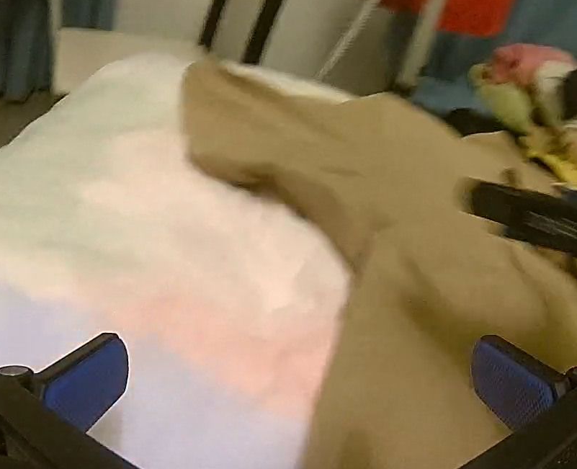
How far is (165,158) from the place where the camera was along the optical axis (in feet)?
1.367

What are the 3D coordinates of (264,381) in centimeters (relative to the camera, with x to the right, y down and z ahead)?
(-1.3, 7.6, 27.5)

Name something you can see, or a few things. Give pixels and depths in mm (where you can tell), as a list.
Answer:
- tan garment (412,213)
- white bed (81,228): 330 mm

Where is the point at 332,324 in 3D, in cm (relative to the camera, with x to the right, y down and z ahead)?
(2.6, 5.3, 31.8)

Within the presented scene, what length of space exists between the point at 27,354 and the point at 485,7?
3.763 feet

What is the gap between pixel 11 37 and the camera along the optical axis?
159.2 cm

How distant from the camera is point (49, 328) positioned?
25.7 cm

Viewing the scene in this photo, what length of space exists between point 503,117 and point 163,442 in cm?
123.8

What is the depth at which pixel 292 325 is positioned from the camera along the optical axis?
0.313 m

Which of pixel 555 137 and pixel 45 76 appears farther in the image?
pixel 45 76

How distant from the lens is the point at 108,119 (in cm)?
44.5

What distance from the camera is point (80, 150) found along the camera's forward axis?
403 mm

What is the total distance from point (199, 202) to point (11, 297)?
0.161m

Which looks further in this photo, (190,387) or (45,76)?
(45,76)

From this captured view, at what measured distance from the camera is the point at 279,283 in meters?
0.342

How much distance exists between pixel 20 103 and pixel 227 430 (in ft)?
5.849

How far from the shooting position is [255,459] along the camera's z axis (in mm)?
235

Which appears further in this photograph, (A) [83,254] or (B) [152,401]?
(A) [83,254]
